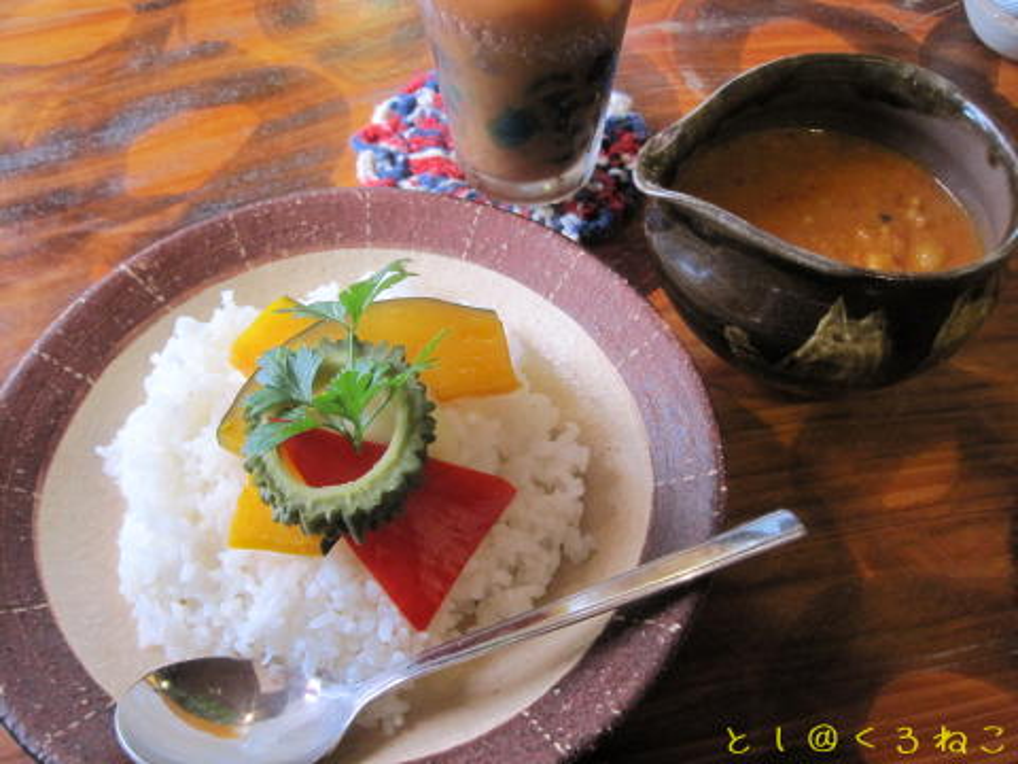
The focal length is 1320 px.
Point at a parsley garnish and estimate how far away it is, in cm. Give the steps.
Location: (342, 387)
Endpoints: (244, 455), (412, 274)
Apparent span = sqrt((412 - 244)**2 + (455 - 274)**2) = 247 px
True span ~ 6.7 cm
Depth = focal length * true span / apparent span = 1320 * 6.7 / 247 = 35.8 cm
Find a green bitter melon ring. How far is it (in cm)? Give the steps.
Location: (365, 489)
Endpoints: (300, 525), (423, 385)
Apparent span = sqrt((423 - 300)**2 + (525 - 385)**2) = 186 px
True span ~ 5.0 cm
Depth = focal length * true span / apparent span = 1320 * 5.0 / 186 = 35.5 cm
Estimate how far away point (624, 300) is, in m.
0.400
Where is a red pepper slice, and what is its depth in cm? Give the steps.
Location: (420, 525)
Endpoints: (297, 436), (465, 561)
Apparent span = sqrt((465 - 297)**2 + (561 - 436)**2) = 209 px
True span ~ 5.8 cm
Depth = focal length * true span / apparent span = 1320 * 5.8 / 209 = 36.6 cm
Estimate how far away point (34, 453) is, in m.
0.380
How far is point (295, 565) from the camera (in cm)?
37.2
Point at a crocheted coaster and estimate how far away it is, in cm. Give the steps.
Location: (433, 166)
Endpoints: (353, 136), (635, 187)
Apparent span = sqrt((635 - 353)**2 + (187 - 136)**2) = 287 px
True span ~ 10.6 cm
Depth = focal length * true span / apparent span = 1320 * 10.6 / 287 = 48.8 cm
